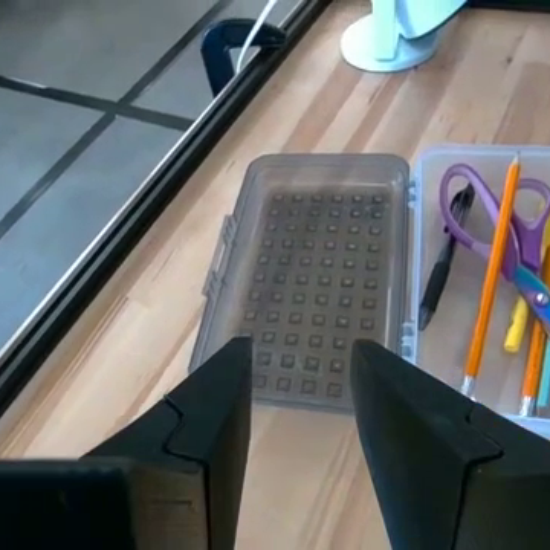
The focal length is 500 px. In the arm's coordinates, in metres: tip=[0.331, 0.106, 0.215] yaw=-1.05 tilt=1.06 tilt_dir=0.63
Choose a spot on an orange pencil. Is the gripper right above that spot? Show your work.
Orange pencil: at (491, 268)
Going straight down, the gripper lands: below the image
Offset right in the image ~ 0.110 m
Offset up in the image ~ 0.161 m
Image right, in the arm's axes = (cos(yaw), sin(yaw)) = (cos(-1.05), sin(-1.05)) = (0.498, -0.867)
Image up, in the arm's axes = (-sin(yaw), cos(yaw)) = (0.867, 0.498)
Move = offset right * image right + offset up * image up = 0.110 * (0.498, -0.867) + 0.161 * (0.867, 0.498) = (0.194, -0.015) m
New position = tip + move = (0.331, 0.106) + (0.194, -0.015) = (0.525, 0.091) m
Length of the move = sqrt(0.194**2 + (-0.015)**2) = 0.195 m
Lined up (within 0.02 m)? 0.195 >= 0.02, so no
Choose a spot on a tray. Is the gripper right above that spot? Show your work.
Tray: at (468, 191)
Going straight down, the gripper lands: below the image
Offset right in the image ~ 0.119 m
Offset up in the image ~ 0.251 m
Image right, in the arm's axes = (cos(yaw), sin(yaw)) = (cos(-1.05), sin(-1.05)) = (0.498, -0.867)
Image up, in the arm's axes = (-sin(yaw), cos(yaw)) = (0.867, 0.498)
Move = offset right * image right + offset up * image up = 0.119 * (0.498, -0.867) + 0.251 * (0.867, 0.498) = (0.277, 0.022) m
New position = tip + move = (0.331, 0.106) + (0.277, 0.022) = (0.608, 0.128) m
Length of the move = sqrt(0.277**2 + 0.022**2) = 0.278 m
Lined up (within 0.02 m)? 0.278 >= 0.02, so no
